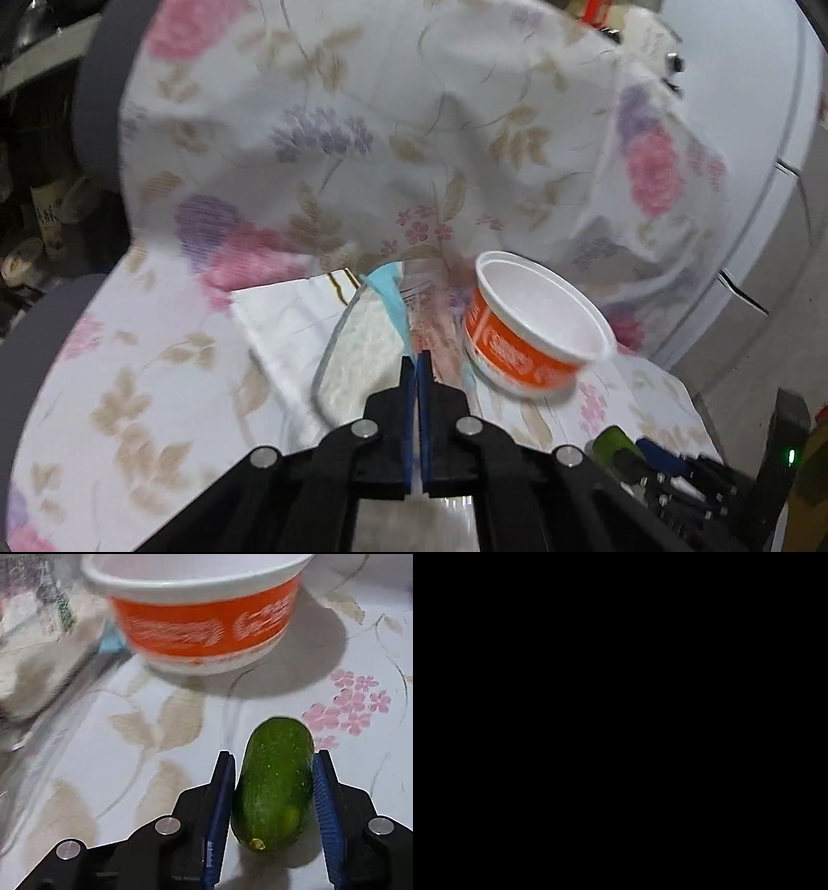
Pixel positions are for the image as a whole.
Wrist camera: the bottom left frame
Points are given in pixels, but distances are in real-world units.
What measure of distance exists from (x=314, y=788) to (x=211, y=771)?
62mm

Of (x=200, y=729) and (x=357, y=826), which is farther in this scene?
(x=200, y=729)

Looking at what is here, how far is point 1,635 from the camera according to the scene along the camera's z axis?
0.249m

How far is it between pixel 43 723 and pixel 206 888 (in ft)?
0.576

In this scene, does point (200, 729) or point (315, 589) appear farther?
point (315, 589)

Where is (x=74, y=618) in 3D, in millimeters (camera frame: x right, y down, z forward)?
(-112, -80, 251)

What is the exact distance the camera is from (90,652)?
0.223 meters

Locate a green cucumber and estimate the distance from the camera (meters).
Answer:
(274,792), 0.114 meters

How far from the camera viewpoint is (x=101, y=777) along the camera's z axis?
0.178 meters

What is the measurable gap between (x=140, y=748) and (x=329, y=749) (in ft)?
0.339

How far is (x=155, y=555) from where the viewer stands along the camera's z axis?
22.7 cm

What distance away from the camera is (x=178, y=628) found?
0.168m

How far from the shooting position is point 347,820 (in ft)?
0.269

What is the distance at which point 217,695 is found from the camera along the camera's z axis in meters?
0.204

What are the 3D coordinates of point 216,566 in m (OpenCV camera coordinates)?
(0.005, -0.119, 0.241)

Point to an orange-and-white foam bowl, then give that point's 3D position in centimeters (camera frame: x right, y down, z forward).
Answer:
(203, 602), at (-0.2, -5.6, 15.1)

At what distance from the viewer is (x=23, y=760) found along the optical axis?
19.4cm

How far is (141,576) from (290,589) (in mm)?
110

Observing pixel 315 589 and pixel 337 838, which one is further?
pixel 315 589
